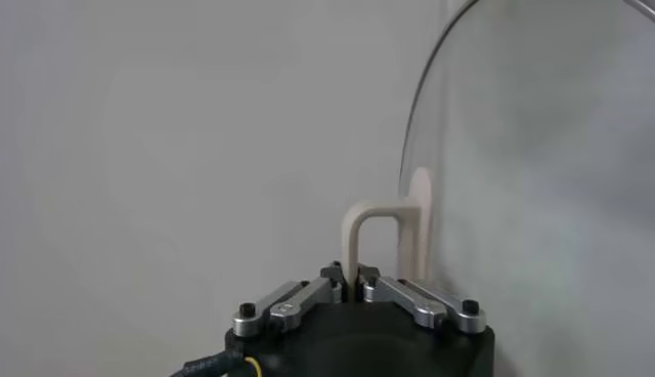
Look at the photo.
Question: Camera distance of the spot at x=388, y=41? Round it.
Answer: About 0.50 meters.

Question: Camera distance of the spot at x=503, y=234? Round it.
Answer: About 0.35 meters.

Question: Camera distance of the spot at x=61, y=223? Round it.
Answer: About 0.56 meters.

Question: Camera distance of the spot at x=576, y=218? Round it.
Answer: About 0.24 meters.

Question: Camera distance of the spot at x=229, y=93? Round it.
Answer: About 0.52 meters.

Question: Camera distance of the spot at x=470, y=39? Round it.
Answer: About 0.41 meters.

